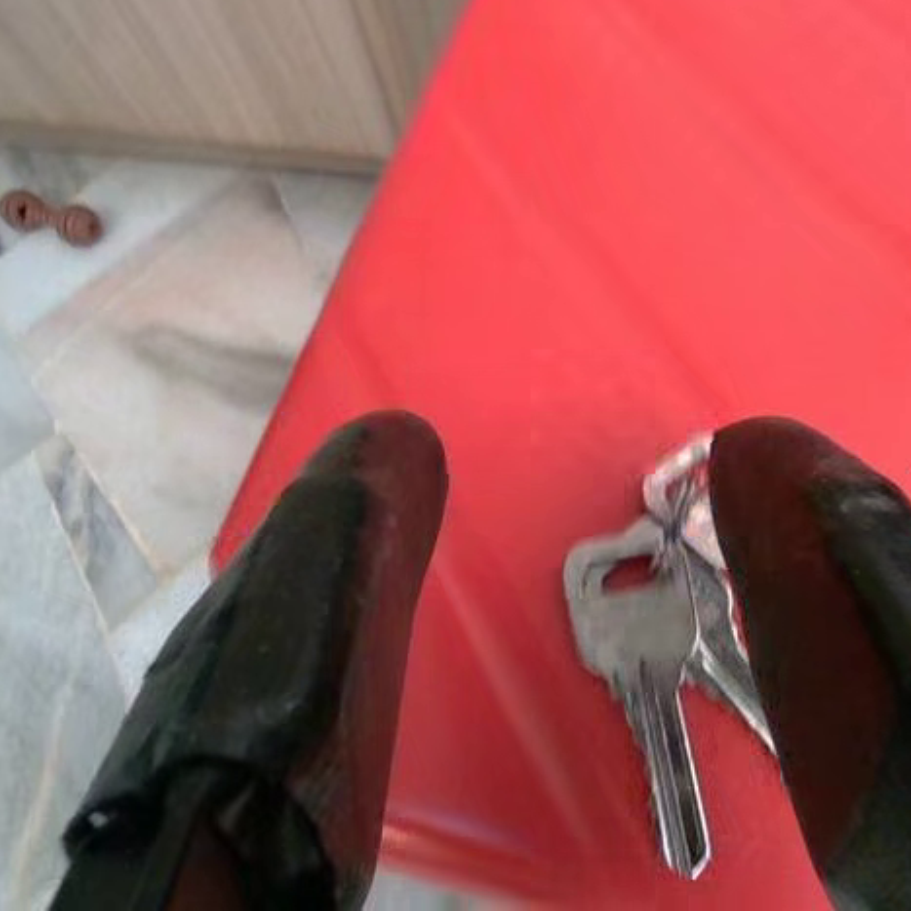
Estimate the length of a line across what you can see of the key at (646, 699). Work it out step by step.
True size ≈ 4.7 cm
Endpoints: (619, 536), (674, 868)
Size in pixels = √((674 − 619)² + (868 − 536)²) = 337 px
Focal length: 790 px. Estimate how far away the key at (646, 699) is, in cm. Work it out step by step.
Distance from the camera = focal length × true size ÷ size in pixels = 790 × 4.7 ÷ 337 = 11.0 cm
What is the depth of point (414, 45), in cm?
56.8
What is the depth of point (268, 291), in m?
0.719
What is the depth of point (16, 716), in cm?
57.1
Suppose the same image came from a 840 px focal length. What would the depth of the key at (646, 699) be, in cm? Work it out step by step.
Distance from the camera = focal length × true size ÷ size in pixels = 840 × 4.7 ÷ 337 = 11.7 cm
